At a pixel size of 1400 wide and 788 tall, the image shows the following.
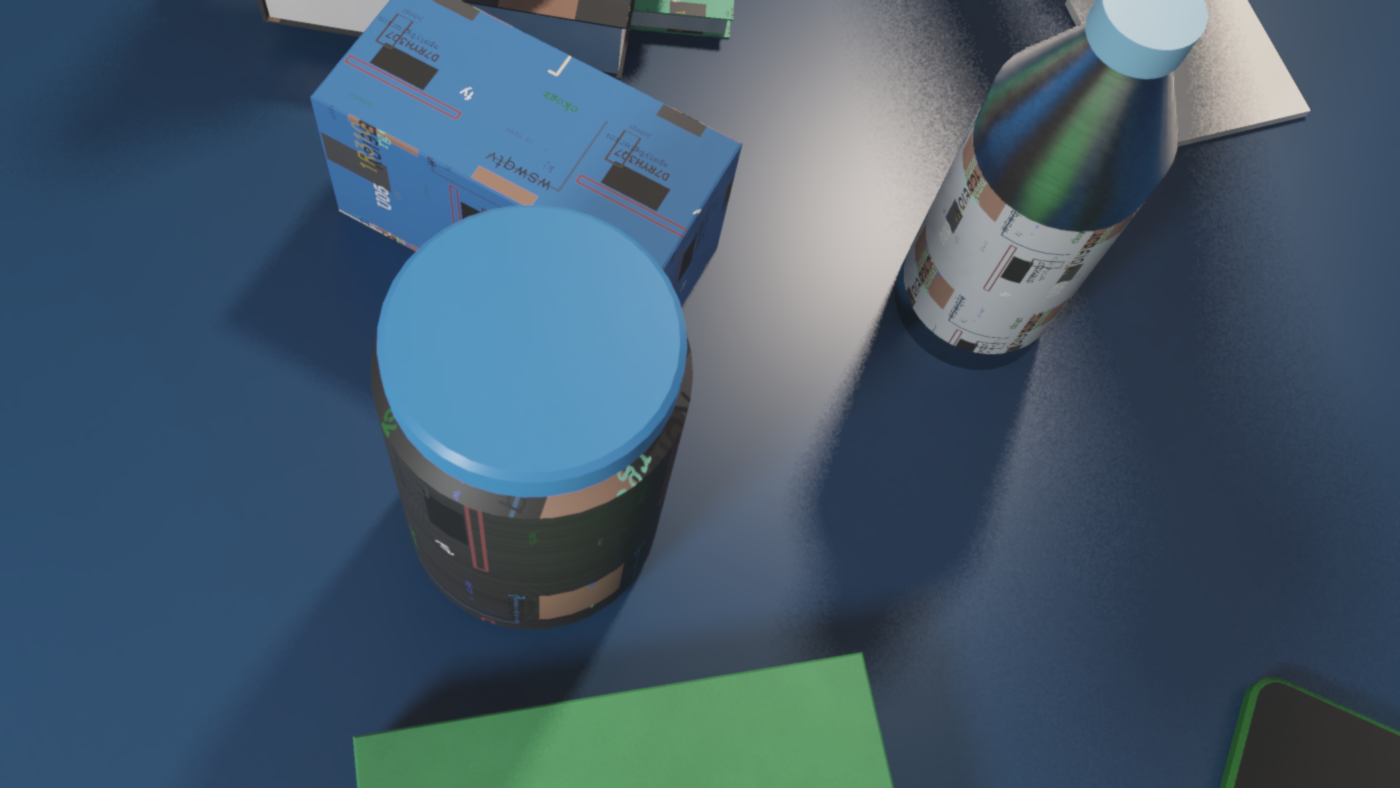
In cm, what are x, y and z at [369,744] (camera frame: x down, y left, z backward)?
(10.8, 10.2, -42.1)

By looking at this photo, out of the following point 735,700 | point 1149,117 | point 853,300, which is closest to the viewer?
point 1149,117

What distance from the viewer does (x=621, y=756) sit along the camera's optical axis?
0.428 m

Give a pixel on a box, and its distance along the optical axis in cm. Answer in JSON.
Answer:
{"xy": [513, 137], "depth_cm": 46.0}

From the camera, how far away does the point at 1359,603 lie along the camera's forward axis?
508 millimetres

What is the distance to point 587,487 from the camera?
0.352 metres

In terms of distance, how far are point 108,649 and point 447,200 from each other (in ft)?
0.614

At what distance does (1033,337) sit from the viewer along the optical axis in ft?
1.681

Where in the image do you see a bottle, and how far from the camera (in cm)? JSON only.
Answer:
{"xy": [1046, 181], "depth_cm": 41.5}

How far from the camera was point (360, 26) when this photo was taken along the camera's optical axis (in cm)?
54.1

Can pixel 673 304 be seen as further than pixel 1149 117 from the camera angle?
No

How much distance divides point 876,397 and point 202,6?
0.315 m

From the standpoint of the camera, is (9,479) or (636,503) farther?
(9,479)

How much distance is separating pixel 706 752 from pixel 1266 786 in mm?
196

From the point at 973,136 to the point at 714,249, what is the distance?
12.5 centimetres

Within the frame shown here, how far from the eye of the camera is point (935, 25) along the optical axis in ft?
1.948

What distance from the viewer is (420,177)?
46.8cm

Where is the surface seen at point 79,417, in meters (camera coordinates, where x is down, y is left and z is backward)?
(0.008, 0.219, -0.483)

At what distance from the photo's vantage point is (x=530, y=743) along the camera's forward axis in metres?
0.427
